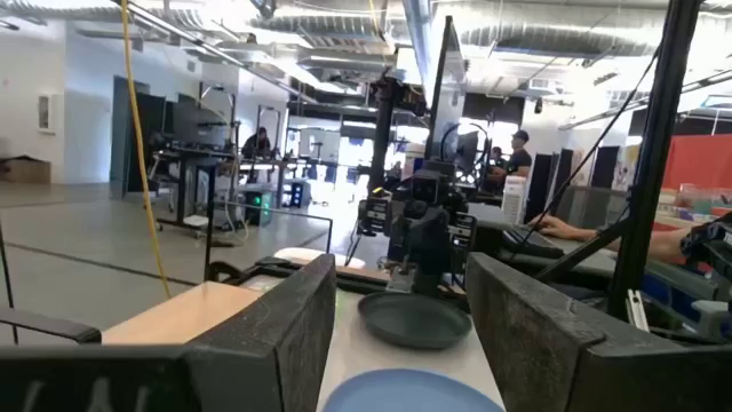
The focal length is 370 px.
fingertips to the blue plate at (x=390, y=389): 375 mm
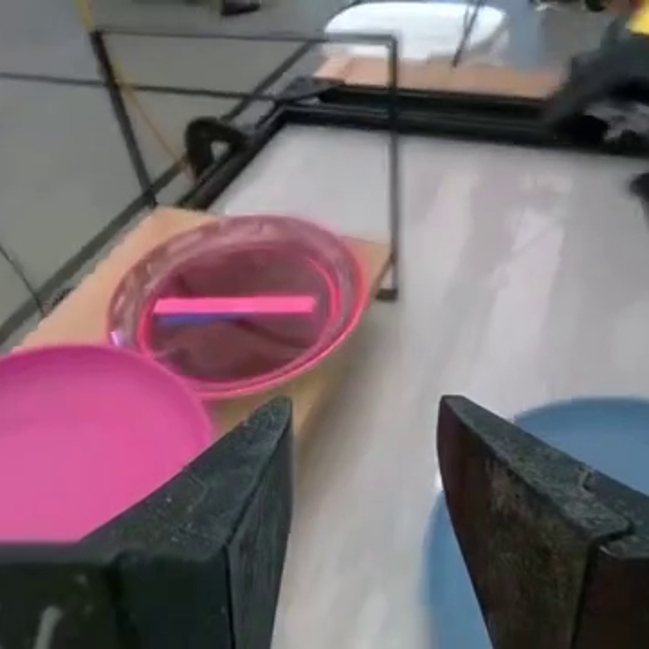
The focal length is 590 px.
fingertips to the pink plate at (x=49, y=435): 228 mm
